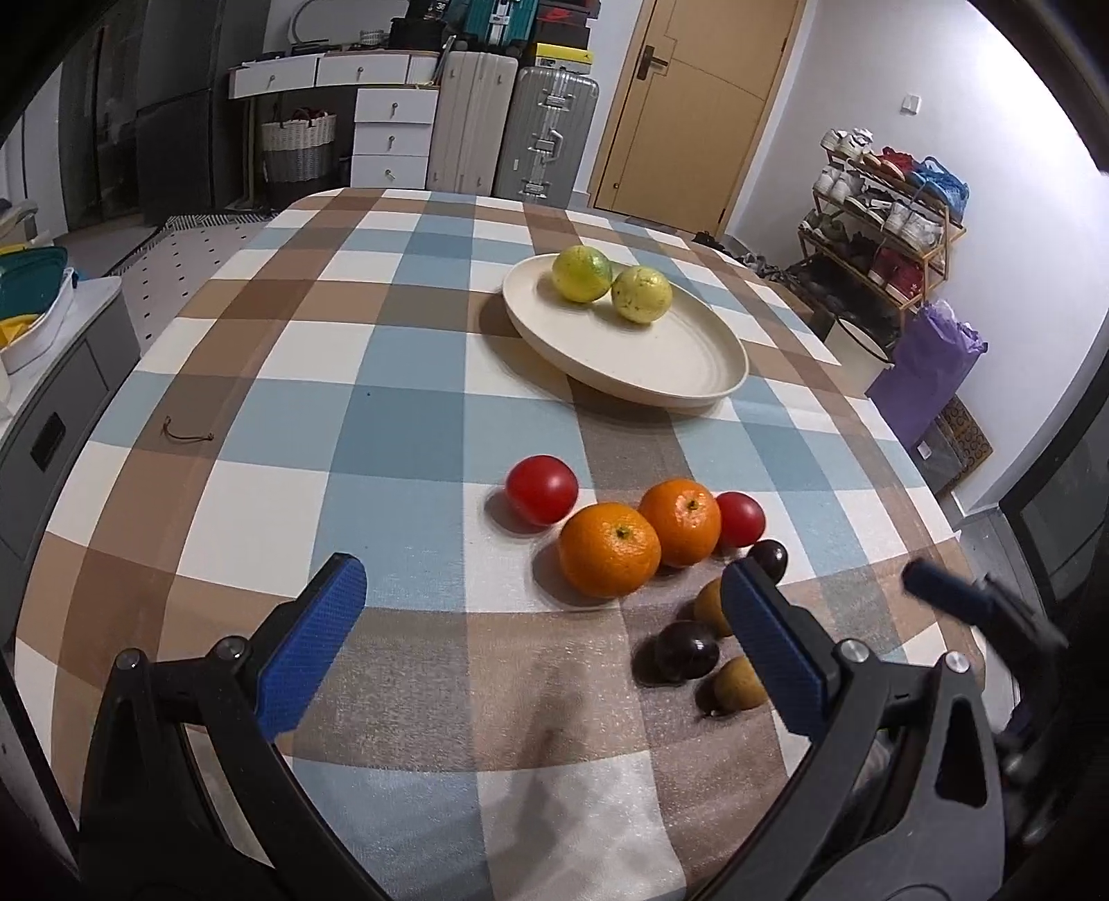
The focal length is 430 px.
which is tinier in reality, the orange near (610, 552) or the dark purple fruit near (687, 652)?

dark purple fruit

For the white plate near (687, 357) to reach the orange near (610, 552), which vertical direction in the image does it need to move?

down

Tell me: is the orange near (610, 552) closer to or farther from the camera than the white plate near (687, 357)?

closer

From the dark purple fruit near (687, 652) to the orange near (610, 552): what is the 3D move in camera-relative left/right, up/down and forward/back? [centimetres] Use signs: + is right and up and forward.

(-3.1, 4.0, 1.6)

